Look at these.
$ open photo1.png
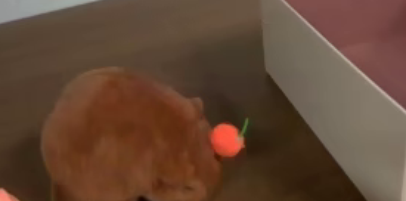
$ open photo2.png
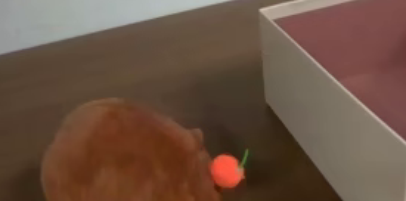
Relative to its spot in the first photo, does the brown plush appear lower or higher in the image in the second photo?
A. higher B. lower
B. lower
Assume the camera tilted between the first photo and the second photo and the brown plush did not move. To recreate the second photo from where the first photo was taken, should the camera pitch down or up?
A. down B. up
B. up
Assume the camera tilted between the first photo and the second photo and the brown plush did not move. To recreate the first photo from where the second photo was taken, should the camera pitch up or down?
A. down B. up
A. down
